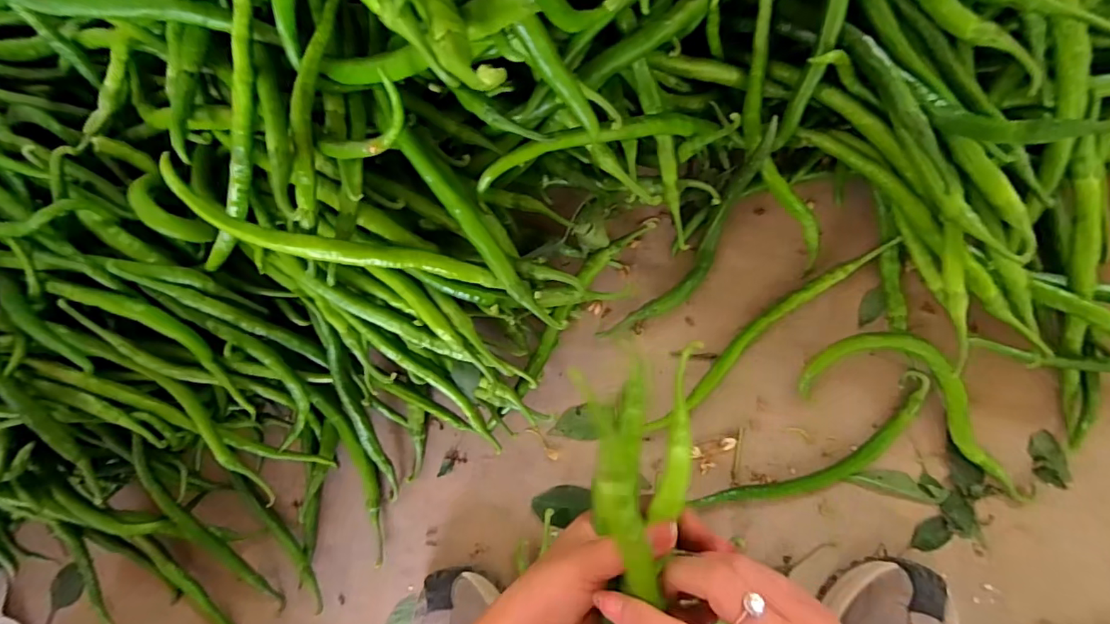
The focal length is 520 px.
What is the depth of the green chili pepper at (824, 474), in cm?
43.5
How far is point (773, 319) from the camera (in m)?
0.427
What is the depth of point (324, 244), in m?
0.325
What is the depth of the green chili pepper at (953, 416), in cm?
41.2
